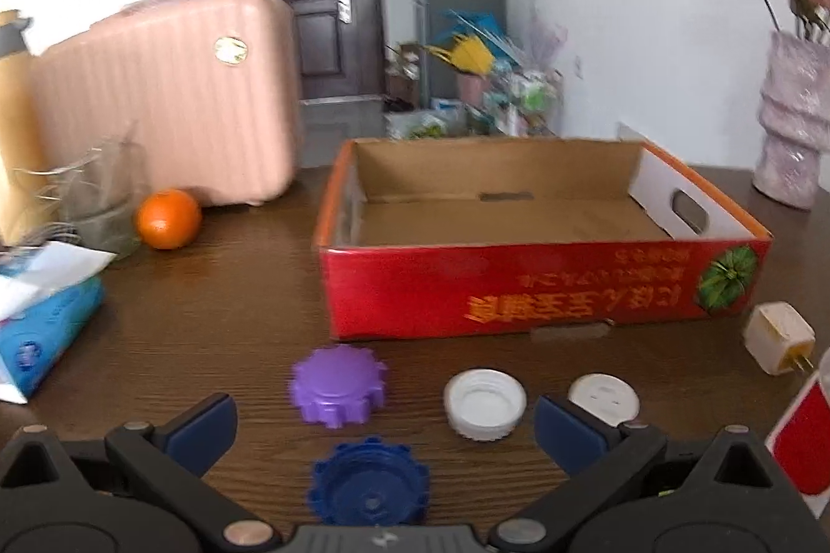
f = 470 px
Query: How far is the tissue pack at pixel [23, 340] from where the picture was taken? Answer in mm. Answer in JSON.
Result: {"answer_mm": 256}
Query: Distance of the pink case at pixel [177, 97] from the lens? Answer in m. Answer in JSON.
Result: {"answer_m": 0.414}
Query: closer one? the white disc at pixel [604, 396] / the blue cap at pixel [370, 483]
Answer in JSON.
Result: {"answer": "blue cap"}
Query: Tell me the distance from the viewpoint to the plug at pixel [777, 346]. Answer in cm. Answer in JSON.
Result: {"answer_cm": 23.2}
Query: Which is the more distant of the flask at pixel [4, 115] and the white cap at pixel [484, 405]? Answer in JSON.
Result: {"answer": "flask"}
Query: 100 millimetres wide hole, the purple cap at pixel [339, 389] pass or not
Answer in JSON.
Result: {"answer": true}
